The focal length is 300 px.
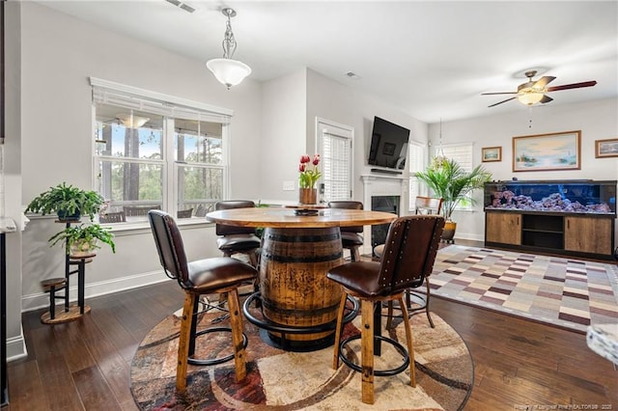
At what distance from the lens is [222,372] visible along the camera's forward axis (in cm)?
171

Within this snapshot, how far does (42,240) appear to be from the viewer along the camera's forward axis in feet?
8.71

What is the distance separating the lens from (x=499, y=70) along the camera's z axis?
4008 millimetres

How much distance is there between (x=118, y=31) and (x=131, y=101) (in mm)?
691

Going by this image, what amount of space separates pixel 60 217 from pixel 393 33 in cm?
355

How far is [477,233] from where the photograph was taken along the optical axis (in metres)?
6.62

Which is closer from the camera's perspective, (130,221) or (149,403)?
(149,403)

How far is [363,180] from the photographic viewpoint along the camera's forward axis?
4.98 metres

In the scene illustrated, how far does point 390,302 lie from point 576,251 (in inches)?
186

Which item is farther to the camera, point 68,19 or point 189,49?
point 189,49

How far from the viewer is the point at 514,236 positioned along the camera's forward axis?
5.52 metres

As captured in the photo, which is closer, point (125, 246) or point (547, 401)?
point (547, 401)

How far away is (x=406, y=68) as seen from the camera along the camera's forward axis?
158 inches

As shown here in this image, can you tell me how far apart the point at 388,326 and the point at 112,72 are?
140 inches

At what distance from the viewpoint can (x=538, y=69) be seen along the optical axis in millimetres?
3938

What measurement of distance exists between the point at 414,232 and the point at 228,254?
68.8 inches

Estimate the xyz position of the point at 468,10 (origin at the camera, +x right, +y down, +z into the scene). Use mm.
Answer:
(1442, -1765, 2672)

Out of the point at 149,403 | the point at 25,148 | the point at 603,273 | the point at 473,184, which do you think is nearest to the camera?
the point at 149,403

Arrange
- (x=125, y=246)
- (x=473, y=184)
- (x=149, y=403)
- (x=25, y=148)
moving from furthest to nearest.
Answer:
(x=473, y=184)
(x=125, y=246)
(x=25, y=148)
(x=149, y=403)

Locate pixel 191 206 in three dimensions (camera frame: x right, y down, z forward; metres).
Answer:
(-1.50, 0.02, 3.78)

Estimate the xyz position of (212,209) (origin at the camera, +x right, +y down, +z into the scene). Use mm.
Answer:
(-1302, 59, 4012)

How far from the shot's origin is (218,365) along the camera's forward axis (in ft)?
5.86

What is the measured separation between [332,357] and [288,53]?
3.25m
